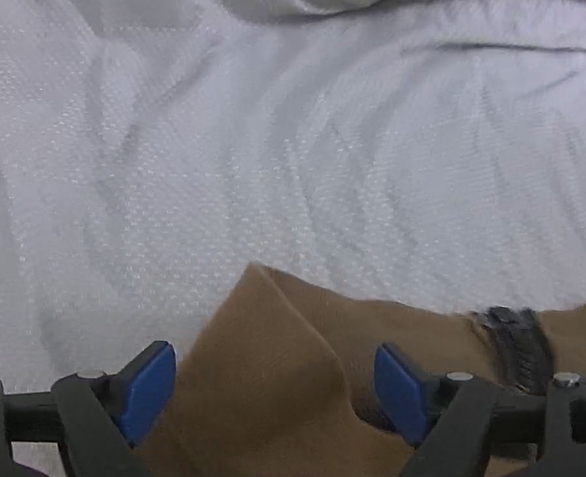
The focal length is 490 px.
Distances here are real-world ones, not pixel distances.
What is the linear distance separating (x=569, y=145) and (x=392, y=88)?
15.5 cm

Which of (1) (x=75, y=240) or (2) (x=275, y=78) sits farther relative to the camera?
(2) (x=275, y=78)

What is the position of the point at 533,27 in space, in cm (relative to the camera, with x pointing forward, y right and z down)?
(41.7, 24.2, -21.1)

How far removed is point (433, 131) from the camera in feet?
1.141

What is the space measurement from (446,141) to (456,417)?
0.955 feet

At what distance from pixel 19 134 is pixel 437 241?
0.310 metres

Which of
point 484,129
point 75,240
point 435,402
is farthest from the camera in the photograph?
point 484,129

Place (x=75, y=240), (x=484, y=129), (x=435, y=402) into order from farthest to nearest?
1. (x=484, y=129)
2. (x=75, y=240)
3. (x=435, y=402)

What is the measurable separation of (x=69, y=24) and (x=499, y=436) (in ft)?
1.384

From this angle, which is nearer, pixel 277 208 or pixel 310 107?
pixel 277 208

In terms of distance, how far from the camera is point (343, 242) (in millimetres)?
292

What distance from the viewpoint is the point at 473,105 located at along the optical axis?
14.41 inches

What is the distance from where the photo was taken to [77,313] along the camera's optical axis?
0.255 metres

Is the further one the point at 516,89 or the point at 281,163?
the point at 516,89

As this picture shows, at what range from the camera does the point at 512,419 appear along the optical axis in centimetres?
8.7

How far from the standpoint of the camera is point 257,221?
0.980 ft

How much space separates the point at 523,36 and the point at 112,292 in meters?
0.426

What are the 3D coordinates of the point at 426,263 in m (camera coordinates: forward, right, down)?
(0.285, 0.079, 0.015)

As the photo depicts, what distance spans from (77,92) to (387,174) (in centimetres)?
24.8

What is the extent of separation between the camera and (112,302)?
0.261m

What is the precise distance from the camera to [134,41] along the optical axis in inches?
14.66

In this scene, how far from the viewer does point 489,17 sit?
406 millimetres

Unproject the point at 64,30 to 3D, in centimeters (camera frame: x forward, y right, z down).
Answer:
(35.9, -19.4, -17.8)
